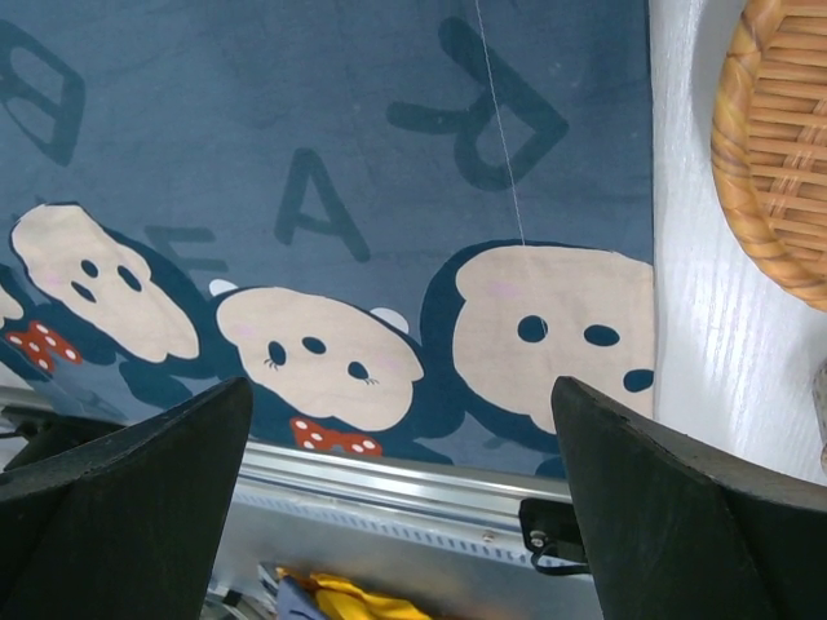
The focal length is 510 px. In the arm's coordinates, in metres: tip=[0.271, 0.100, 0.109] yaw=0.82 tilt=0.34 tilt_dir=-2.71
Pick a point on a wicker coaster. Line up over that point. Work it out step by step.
Wicker coaster: at (770, 102)
Where the gripper would land: (472, 220)
Gap right in the picture ≈ 0.084 m
Gap up in the picture ≈ 0.066 m
Picture right, in the arm's axes = (cos(yaw), sin(yaw)) = (cos(0.82), sin(0.82)) = (0.682, 0.731)
Picture up, in the arm's axes = (-sin(yaw), cos(yaw)) = (-0.731, 0.682)
Move = gap right · picture right + gap up · picture up = 0.084 · (0.682, 0.731) + 0.066 · (-0.731, 0.682) = (0.009, 0.106) m
New position = tip + move = (0.271, 0.100) + (0.009, 0.106) = (0.280, 0.206) m
Distance to move = √(0.009² + 0.106²) = 0.106 m
Lined up to begin with (within 0.02 m)? 0.106 ≥ 0.02, so no
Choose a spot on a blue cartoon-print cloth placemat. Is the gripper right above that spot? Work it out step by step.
Blue cartoon-print cloth placemat: at (272, 193)
Where the gripper would land: (472, 220)
Gap right in the picture ≈ -0.096 m
Gap up in the picture ≈ -0.005 m (measured parallel to the ground, though from here the point appears above the landing spot)
Picture right, in the arm's axes = (cos(yaw), sin(yaw)) = (cos(0.82), sin(0.82)) = (0.682, 0.731)
Picture up, in the arm's axes = (-sin(yaw), cos(yaw)) = (-0.731, 0.682)
Move = gap right · picture right + gap up · picture up = -0.096 · (0.682, 0.731) + (-0.005) · (-0.731, 0.682) = (-0.062, -0.074) m
New position = tip + move = (0.271, 0.100) + (-0.062, -0.074) = (0.209, 0.026) m
Distance to move = √((-0.062)² + (-0.074)²) = 0.097 m
Lined up (within 0.02 m)? 0.097 ≥ 0.02, so no
